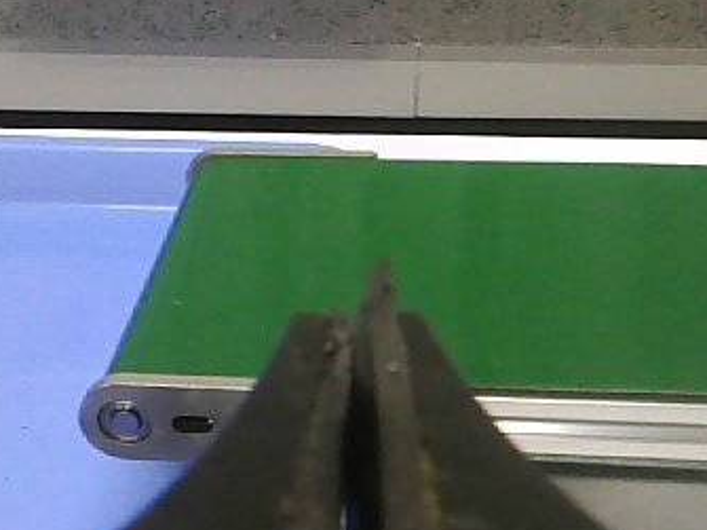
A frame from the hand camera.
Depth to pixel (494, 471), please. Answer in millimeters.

85 mm

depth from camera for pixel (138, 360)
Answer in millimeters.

316 mm

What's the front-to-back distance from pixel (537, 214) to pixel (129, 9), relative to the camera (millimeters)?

187 mm

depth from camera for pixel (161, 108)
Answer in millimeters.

629 mm

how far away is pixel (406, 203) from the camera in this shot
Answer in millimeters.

402 mm

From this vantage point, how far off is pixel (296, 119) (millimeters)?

631 mm

